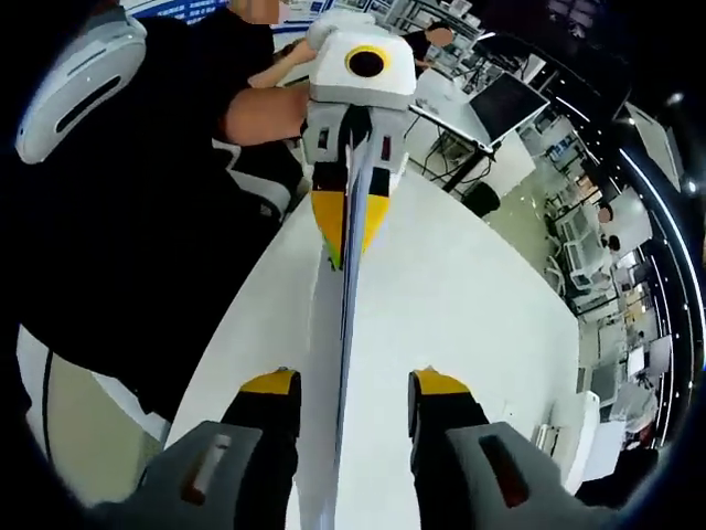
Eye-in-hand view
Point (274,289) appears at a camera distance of 30.9 cm.
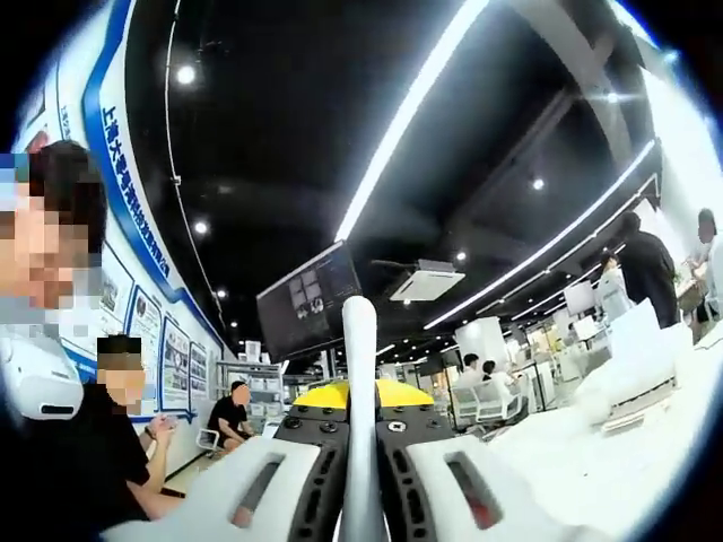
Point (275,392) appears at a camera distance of 412.1 cm.
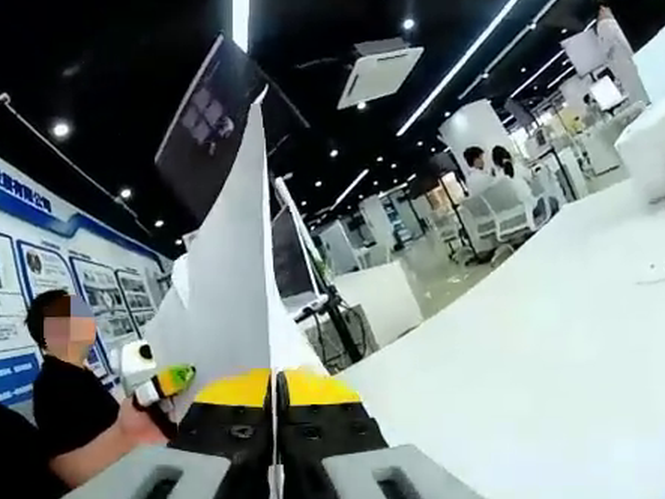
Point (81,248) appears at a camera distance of 243.8 cm.
